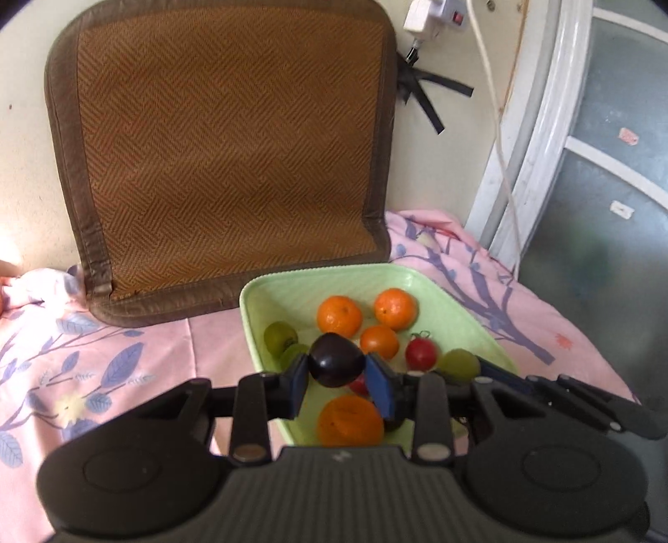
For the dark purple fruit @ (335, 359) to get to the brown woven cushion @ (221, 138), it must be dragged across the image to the left.
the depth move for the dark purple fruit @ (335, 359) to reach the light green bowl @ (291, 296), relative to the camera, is farther
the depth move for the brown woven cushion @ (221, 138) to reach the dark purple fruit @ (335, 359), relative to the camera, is closer
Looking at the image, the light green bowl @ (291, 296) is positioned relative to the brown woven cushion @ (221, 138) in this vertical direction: down.
